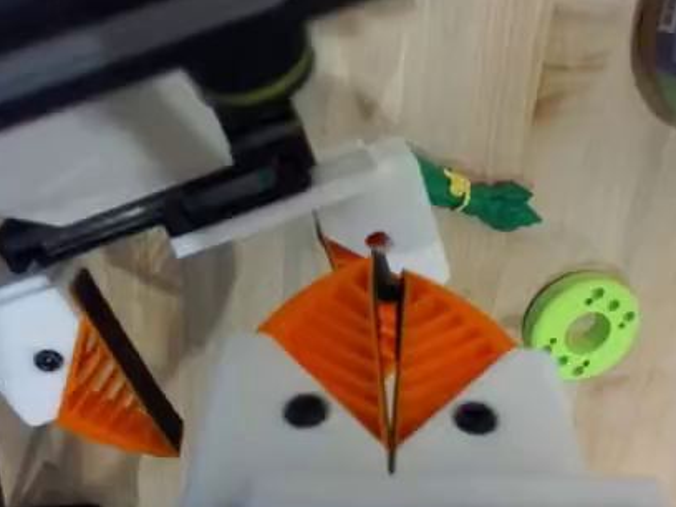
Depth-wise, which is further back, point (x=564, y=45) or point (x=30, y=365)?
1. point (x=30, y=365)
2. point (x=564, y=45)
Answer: 2. point (x=564, y=45)
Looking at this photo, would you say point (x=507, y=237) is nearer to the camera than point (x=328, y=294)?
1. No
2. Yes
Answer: 1. No
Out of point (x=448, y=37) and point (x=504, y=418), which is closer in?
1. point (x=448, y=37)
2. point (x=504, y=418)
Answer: 2. point (x=504, y=418)
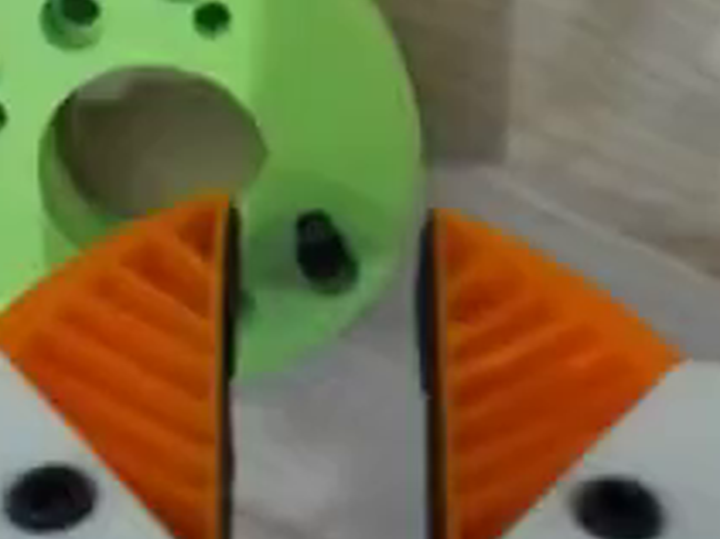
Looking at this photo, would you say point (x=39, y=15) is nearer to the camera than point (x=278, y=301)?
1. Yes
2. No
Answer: 1. Yes
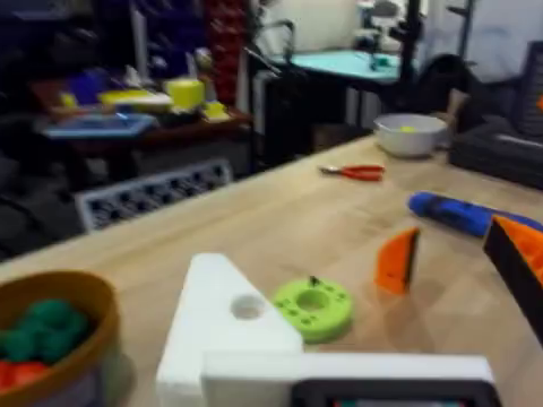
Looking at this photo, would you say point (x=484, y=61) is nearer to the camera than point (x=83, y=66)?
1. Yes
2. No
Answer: 1. Yes
